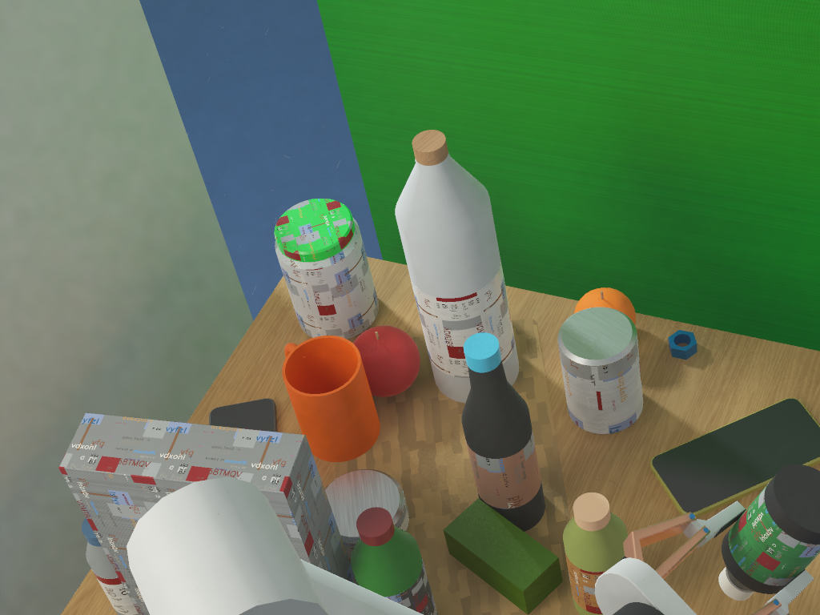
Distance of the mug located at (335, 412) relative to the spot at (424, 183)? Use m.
Approximately 0.25 m
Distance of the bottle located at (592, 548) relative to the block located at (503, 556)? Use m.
Approximately 0.12 m
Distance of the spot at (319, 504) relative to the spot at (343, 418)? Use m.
Approximately 0.23 m
